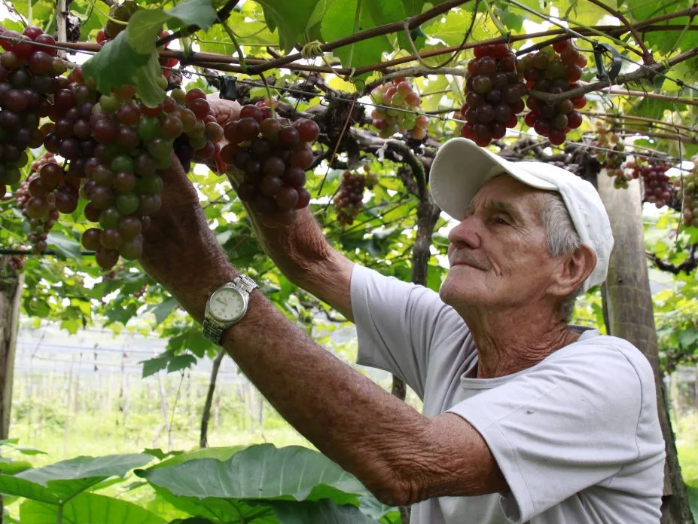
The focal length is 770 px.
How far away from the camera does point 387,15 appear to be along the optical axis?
1.27 metres

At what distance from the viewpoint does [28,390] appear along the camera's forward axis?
16.1 meters

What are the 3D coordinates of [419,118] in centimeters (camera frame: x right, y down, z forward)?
(17, -34, 181)

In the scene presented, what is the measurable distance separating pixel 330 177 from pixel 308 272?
1.62 metres

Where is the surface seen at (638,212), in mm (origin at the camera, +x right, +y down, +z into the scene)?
(1002, -172, 2682)

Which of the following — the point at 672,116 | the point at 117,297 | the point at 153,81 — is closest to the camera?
the point at 153,81

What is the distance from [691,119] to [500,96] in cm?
129

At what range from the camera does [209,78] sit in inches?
43.9

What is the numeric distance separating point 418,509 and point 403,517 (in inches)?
32.6

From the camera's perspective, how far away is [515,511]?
117cm

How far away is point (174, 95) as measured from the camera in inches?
34.7

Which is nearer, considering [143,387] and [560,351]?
[560,351]

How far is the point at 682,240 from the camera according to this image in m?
4.69

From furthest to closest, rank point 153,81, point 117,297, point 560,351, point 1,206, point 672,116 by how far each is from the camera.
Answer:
point 117,297 → point 1,206 → point 672,116 → point 560,351 → point 153,81

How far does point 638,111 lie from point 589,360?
0.96m

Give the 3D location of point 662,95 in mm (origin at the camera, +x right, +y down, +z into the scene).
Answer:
(702, -372, 1732)

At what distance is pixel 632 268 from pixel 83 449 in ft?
40.6

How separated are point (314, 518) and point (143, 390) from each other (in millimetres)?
16622

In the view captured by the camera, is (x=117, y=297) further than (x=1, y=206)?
Yes

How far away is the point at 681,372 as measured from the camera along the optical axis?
757 inches

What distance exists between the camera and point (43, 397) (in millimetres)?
17095

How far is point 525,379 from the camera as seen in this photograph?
4.08 ft
